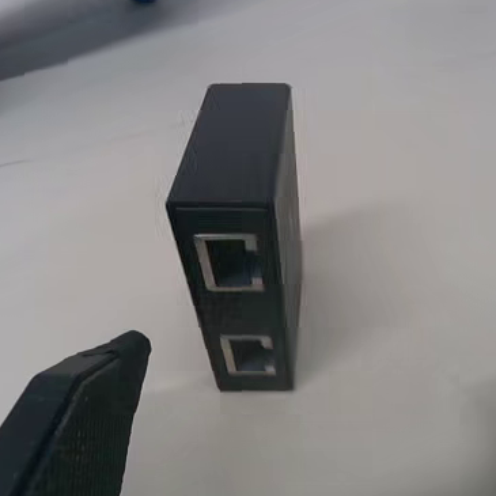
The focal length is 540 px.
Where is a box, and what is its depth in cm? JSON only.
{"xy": [245, 226], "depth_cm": 9.2}
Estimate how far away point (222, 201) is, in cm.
9.0
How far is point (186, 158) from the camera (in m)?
0.102
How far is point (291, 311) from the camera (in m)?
0.120
